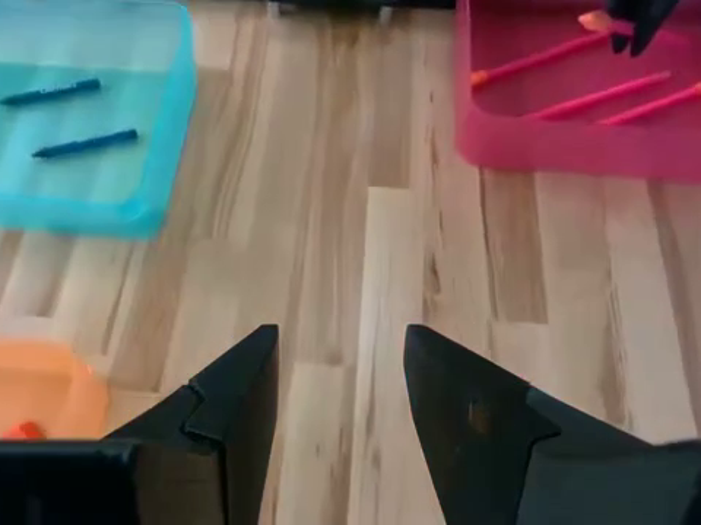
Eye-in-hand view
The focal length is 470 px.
Would a gripper entering from the right border of the photo reach the pink pencil located at x=571, y=107 sooner than one entering from the left border?
yes
Is the list [the pink shaft located at x=568, y=48, the dark blue crayon located at x=126, y=136] already sorted by image x from smallest to largest, with x growing rightward?
no
Should I advise someone starting from the pink pencil located at x=571, y=107 to search to the right in the image for the dark blue crayon located at x=126, y=136?
no
Would a small rightward shift of the gripper, as seen by the wrist camera, take it toward or away from the pink shaft located at x=568, y=48?
toward
